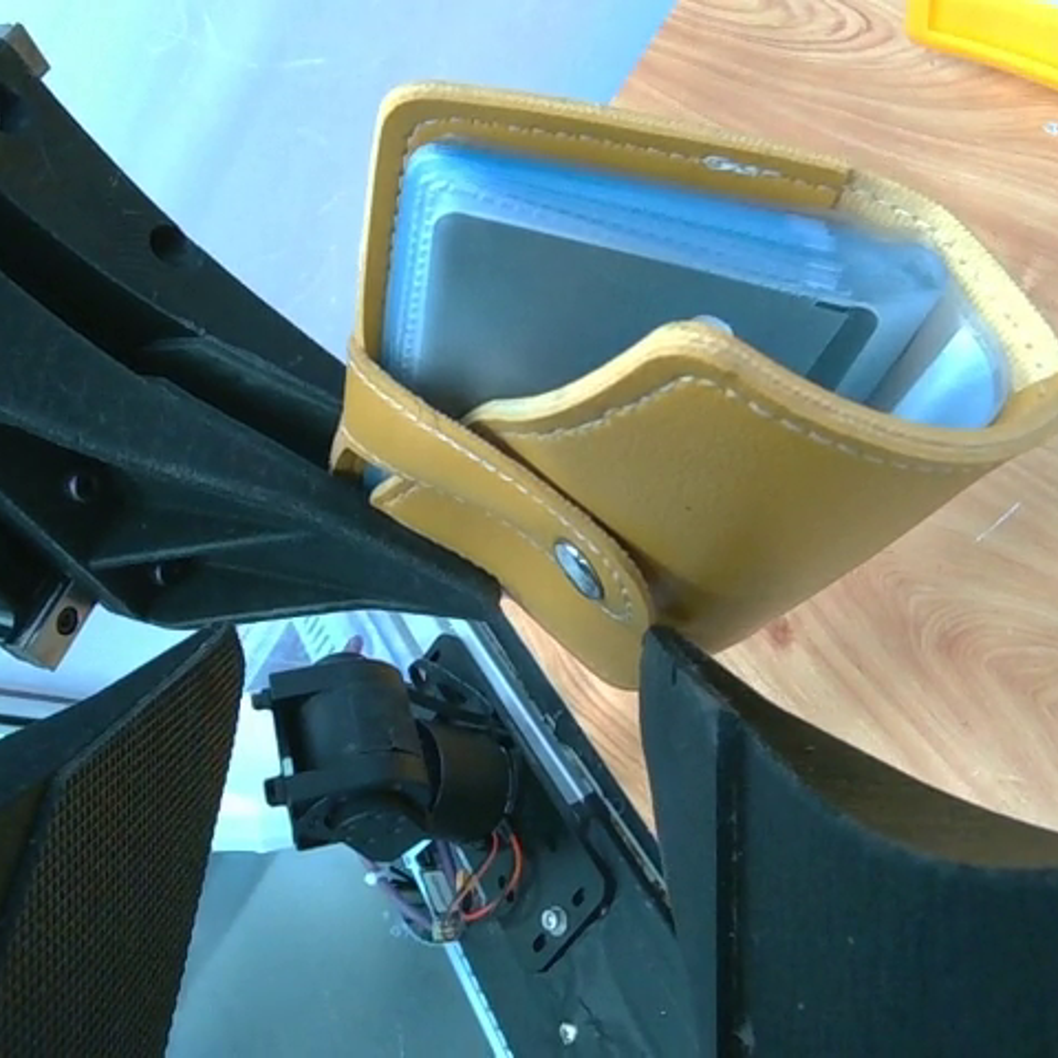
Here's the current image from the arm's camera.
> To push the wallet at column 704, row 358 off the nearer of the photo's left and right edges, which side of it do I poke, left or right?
left
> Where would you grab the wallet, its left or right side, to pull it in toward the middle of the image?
left
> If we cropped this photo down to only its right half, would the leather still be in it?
yes
